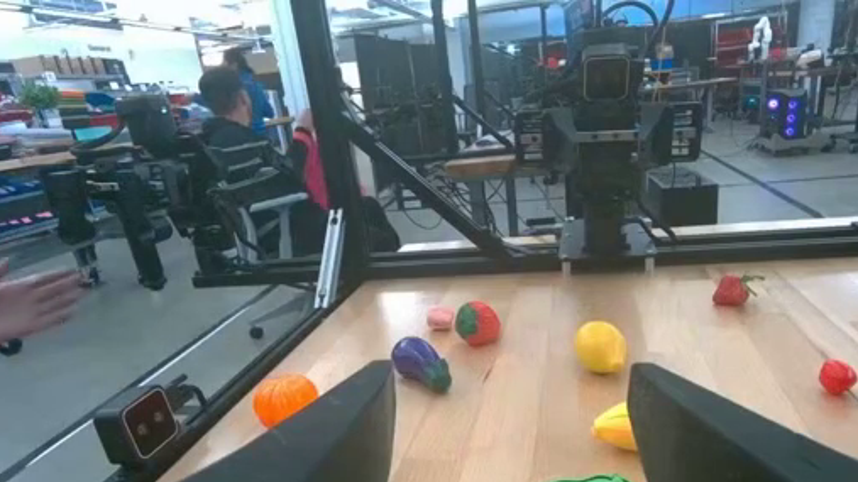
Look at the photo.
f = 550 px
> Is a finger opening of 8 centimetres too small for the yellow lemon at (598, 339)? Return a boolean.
False
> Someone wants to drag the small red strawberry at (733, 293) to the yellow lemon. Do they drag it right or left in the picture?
Left.
